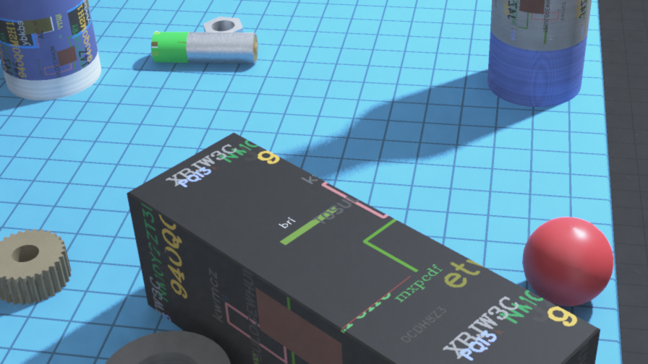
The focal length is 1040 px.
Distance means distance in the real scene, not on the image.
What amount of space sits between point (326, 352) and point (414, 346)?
0.137ft

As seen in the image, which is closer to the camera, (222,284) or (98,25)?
(222,284)

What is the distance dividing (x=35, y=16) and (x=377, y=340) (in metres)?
0.363

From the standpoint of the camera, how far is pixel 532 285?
49.8 centimetres

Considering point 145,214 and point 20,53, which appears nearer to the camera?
point 145,214

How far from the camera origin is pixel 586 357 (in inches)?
15.63

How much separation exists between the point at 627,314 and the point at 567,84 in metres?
1.213

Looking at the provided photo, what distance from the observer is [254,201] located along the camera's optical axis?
469mm

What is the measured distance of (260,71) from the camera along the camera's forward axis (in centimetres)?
70.5

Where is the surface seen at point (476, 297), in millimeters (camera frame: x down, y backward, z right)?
(46, -412, 60)

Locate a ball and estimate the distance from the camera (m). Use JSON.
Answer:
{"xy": [568, 261], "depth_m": 0.482}

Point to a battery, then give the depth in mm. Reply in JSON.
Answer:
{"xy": [205, 47], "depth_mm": 702}

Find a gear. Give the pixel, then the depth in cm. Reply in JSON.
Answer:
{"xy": [32, 266], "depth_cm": 52.2}

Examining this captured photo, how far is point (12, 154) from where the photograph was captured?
25.01 inches

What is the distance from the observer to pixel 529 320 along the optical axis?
401 mm

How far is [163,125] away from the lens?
65.5cm

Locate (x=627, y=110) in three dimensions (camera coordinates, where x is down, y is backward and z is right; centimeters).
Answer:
(-15.6, -228.1, 66.3)

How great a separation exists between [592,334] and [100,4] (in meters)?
0.523

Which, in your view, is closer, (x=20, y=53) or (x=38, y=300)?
(x=38, y=300)

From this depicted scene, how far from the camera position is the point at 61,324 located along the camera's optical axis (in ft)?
1.682
